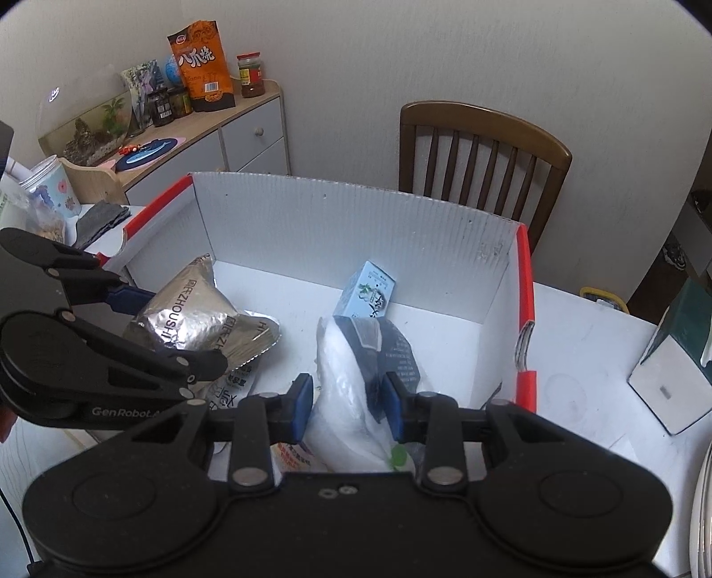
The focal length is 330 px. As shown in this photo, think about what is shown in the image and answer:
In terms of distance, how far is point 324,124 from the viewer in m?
0.87

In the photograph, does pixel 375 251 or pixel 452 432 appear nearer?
pixel 452 432

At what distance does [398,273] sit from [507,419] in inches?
7.64

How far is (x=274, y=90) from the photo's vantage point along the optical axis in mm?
804

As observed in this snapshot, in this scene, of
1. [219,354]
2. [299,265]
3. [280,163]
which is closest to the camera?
[219,354]

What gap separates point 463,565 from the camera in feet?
0.12

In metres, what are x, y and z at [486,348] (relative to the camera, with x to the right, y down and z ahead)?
(0.099, 0.032, 0.225)

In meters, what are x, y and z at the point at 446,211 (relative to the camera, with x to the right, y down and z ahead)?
(0.065, -0.062, 0.211)

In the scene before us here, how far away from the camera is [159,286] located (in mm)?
256

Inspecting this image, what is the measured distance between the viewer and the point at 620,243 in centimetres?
78.4

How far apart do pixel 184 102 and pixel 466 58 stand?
28.94 inches

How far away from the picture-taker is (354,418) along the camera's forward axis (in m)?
0.11

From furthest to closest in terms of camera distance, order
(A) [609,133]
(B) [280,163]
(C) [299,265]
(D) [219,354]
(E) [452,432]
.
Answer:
1. (B) [280,163]
2. (A) [609,133]
3. (C) [299,265]
4. (D) [219,354]
5. (E) [452,432]

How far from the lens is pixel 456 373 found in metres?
0.24

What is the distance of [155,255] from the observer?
0.795ft

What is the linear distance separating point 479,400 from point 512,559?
17.4 centimetres

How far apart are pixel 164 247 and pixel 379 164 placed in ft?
2.64

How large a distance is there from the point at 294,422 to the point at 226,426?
0.068 feet

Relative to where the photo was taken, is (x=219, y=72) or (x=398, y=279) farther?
(x=219, y=72)

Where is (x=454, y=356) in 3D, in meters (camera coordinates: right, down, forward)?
(0.083, 0.042, 0.254)

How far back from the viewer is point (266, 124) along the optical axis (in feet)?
2.64

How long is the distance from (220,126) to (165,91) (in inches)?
9.33

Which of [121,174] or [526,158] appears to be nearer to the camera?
[121,174]
